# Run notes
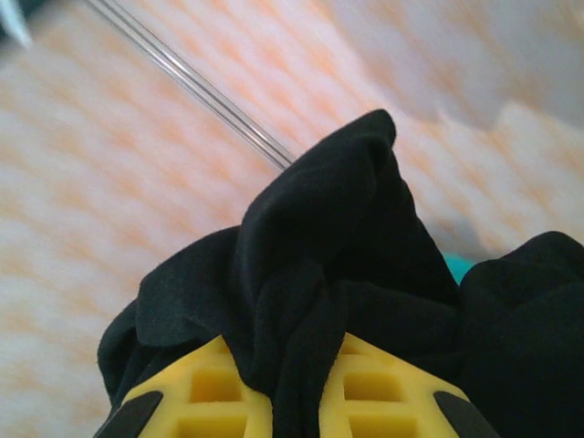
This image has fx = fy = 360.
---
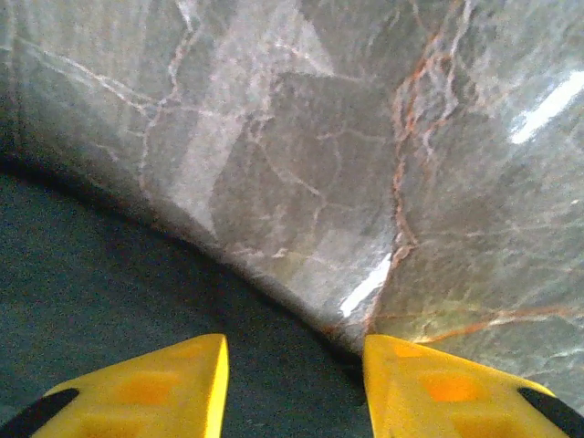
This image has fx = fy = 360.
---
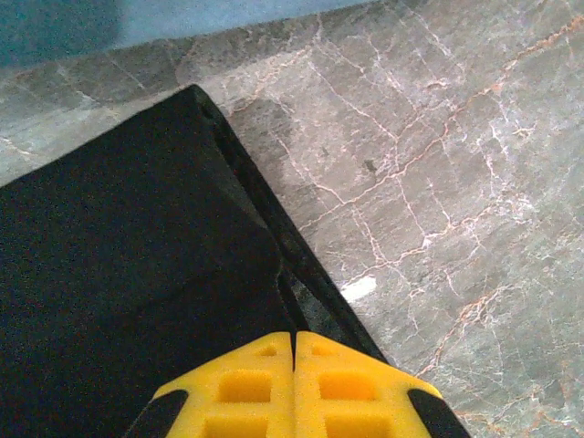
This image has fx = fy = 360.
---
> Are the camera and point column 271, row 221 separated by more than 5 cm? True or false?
true
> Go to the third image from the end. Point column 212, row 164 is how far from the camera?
around 75.8 cm
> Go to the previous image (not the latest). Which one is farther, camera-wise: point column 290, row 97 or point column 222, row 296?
point column 222, row 296
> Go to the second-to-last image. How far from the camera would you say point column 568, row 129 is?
around 5.5 cm
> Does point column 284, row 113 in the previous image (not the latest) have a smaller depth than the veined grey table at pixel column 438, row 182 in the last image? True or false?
true
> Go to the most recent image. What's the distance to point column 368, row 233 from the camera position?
around 14.0 cm
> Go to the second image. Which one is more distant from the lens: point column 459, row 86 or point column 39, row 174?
point column 39, row 174
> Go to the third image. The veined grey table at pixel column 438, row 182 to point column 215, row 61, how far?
around 9.3 cm
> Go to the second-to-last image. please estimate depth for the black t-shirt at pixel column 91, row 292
around 8.1 cm
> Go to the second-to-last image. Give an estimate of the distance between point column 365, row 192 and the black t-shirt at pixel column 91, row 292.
around 6.5 cm
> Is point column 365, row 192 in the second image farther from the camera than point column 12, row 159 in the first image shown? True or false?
false
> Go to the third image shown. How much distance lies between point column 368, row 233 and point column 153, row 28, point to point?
around 10.3 cm
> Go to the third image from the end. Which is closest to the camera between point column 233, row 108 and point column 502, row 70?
point column 502, row 70
